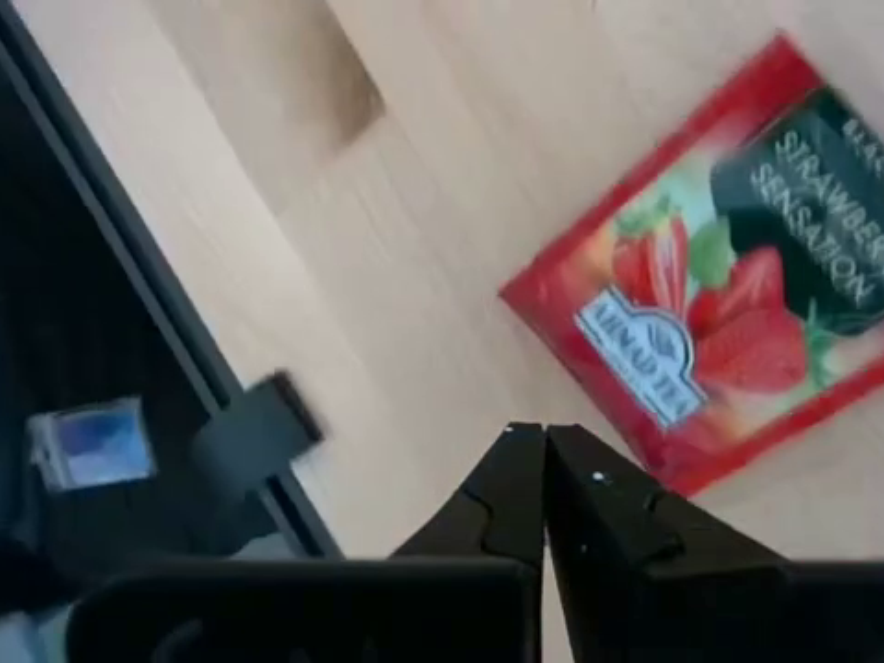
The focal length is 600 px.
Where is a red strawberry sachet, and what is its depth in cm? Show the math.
Position in the image: (765, 277)
Edge pixels: (641, 164), (849, 401)
Apparent size = sqrt((849 - 641)^2 + (401 - 164)^2) = 315 px
Actual size: about 6.6 cm
Distance = focal length * actual size / apparent size = 600 * 6.6 / 315 = 12.6 cm
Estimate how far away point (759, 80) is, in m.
0.117
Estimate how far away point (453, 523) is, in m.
0.066
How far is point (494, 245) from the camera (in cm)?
14.8
